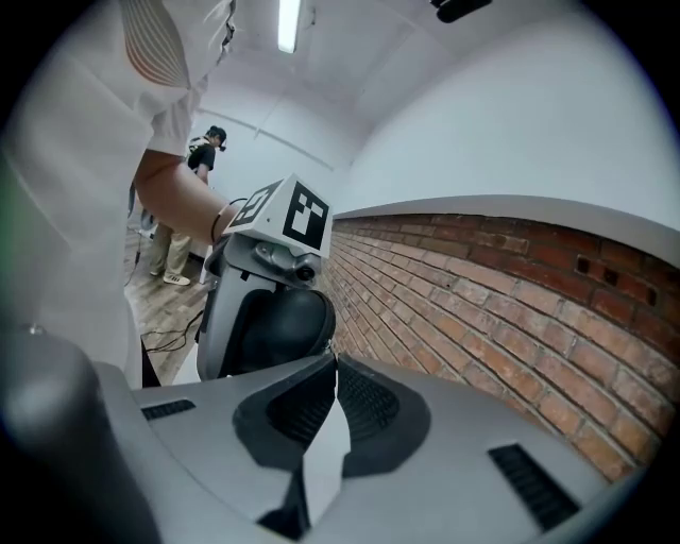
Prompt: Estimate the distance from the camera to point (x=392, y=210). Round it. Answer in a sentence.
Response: The depth is 32 in.

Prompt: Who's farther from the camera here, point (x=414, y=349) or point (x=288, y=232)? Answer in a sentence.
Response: I think point (x=414, y=349).

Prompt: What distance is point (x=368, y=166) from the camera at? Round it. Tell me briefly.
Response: Around 53 in.

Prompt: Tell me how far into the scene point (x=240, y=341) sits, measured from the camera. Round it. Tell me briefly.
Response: 4 in from the camera.

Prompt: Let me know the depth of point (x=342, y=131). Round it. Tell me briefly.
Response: Approximately 77 in.

